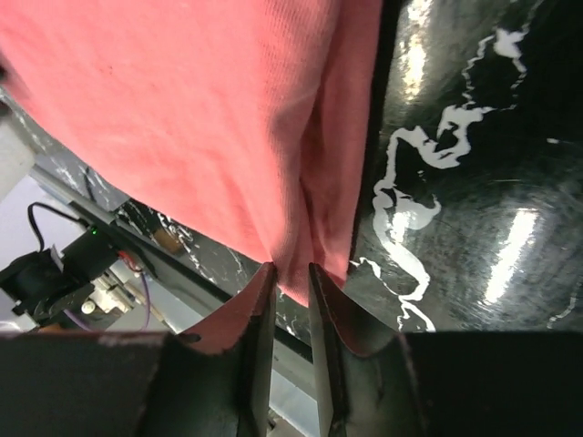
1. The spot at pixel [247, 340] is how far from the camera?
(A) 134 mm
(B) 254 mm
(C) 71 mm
C
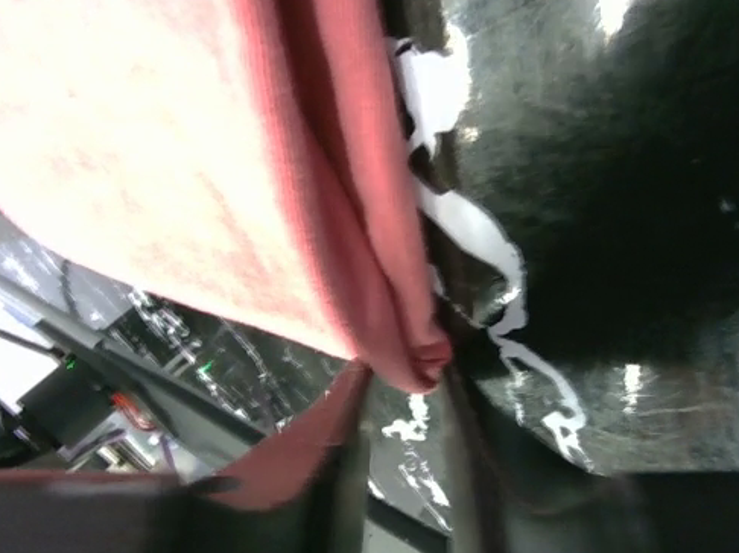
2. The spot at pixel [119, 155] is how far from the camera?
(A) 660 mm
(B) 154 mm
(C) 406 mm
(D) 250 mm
B
